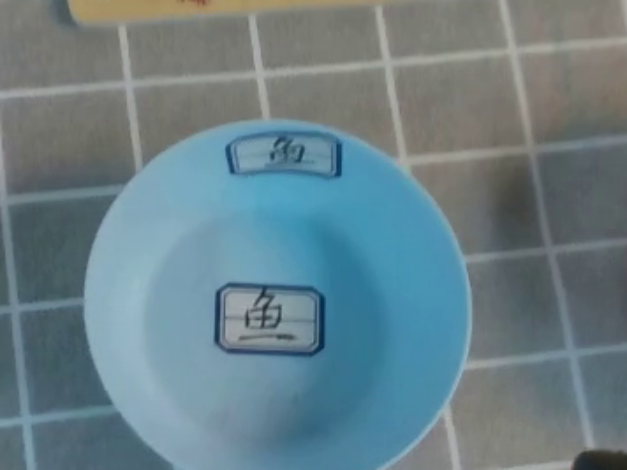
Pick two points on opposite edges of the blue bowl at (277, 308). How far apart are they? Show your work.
True size ≈ 13.3 cm
Edge pixels: (85, 308), (469, 308)
Size in pixels = 469 − 85 = 384 px
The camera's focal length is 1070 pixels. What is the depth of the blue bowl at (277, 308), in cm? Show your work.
Distance = focal length × true size ÷ size in pixels = 1070 × 13.3 ÷ 384 = 37.1 cm
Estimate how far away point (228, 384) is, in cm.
39.1
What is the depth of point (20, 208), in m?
0.393
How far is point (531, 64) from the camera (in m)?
0.431
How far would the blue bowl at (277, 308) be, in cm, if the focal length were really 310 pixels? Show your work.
Distance = focal length × true size ÷ size in pixels = 310 × 13.3 ÷ 384 = 10.7 cm
